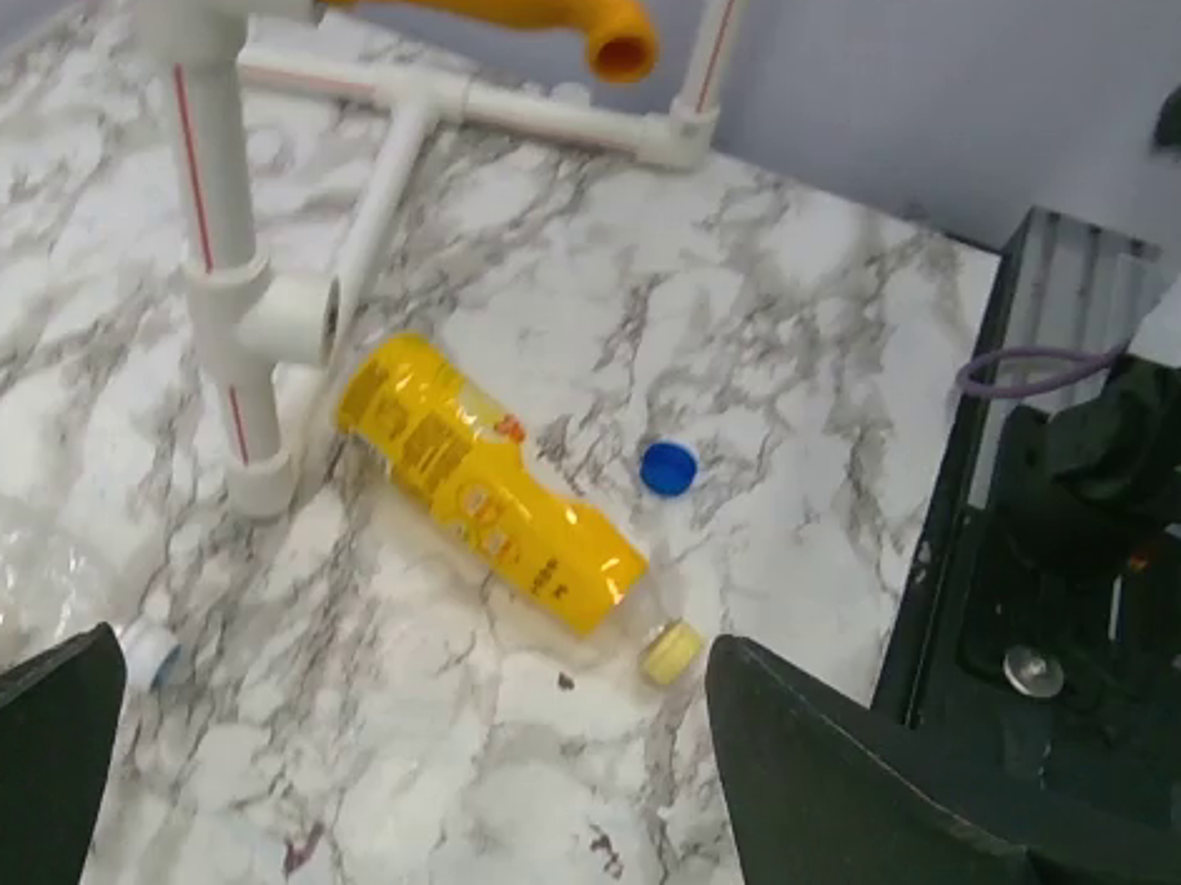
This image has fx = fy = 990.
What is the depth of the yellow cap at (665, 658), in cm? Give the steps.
Actual size ~ 3.2 cm
Endpoints: (646, 678), (694, 630)
Size in the image = sqrt((694 - 646)**2 + (678 - 630)**2) = 68 px
Distance from the camera = focal length * actual size / size in the image = 990 * 3.2 / 68 = 46.6 cm
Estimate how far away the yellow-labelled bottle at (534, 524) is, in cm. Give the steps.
Actual size ~ 21.5 cm
Endpoints: (364, 364), (686, 668)
Size in the image = sqrt((686 - 364)**2 + (668 - 364)**2) = 443 px
Distance from the camera = focal length * actual size / size in the image = 990 * 21.5 / 443 = 48.0 cm
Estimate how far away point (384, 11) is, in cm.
79.9
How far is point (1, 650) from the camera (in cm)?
45.5
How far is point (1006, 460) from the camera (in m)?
0.574
